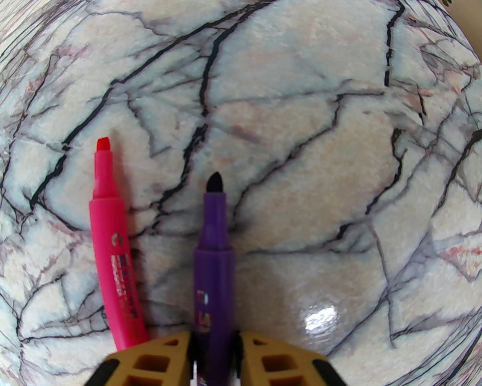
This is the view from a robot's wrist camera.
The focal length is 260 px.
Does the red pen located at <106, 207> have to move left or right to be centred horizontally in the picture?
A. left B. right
B
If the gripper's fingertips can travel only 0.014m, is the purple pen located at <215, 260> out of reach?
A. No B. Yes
B
